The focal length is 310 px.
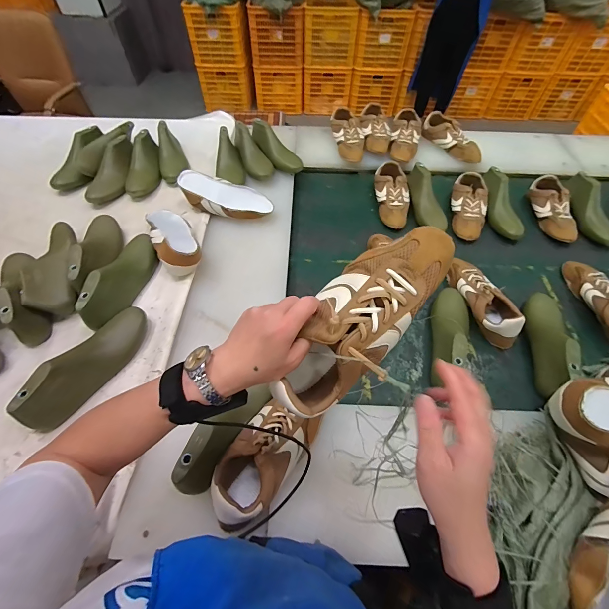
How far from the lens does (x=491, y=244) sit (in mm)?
929

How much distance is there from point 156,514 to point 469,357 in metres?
0.701

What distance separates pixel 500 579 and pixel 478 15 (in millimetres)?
2855

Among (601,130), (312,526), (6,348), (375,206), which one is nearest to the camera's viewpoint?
(312,526)

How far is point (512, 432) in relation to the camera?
1.827ft

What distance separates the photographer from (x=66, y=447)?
296mm

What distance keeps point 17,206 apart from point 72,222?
8.13 inches

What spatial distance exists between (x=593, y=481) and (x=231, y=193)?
0.985 meters

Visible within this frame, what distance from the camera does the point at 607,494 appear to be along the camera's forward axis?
482 mm

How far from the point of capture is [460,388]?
0.878 ft

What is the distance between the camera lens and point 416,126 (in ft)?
3.622

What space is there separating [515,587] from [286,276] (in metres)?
0.694

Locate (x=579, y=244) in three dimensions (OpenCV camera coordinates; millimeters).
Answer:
(831, -181, 931)

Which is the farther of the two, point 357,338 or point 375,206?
point 375,206

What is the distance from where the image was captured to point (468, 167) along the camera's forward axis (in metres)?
1.059

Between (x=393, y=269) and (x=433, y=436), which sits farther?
(x=393, y=269)

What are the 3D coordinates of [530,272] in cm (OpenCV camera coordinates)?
(62.2, -8.7, 85.0)

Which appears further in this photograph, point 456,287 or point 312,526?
point 456,287

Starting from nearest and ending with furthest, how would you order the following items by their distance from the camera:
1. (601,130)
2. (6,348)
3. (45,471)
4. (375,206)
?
(45,471)
(6,348)
(375,206)
(601,130)

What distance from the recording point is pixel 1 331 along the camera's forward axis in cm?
68.8

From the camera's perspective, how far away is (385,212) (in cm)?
95.9

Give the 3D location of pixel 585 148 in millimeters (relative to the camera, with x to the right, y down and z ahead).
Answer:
(1059, -589, 1163)

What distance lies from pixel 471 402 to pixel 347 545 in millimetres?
370
